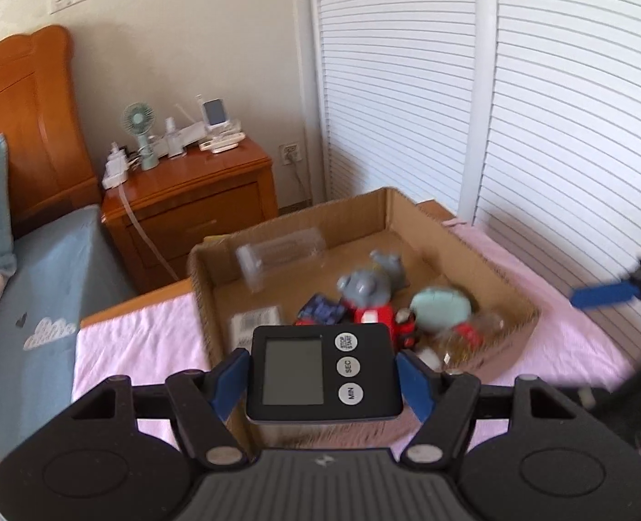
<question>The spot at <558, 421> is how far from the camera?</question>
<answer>6 cm</answer>
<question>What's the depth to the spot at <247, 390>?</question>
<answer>14 cm</answer>
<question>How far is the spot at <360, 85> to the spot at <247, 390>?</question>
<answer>102 cm</answer>
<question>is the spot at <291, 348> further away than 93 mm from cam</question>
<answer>Yes</answer>
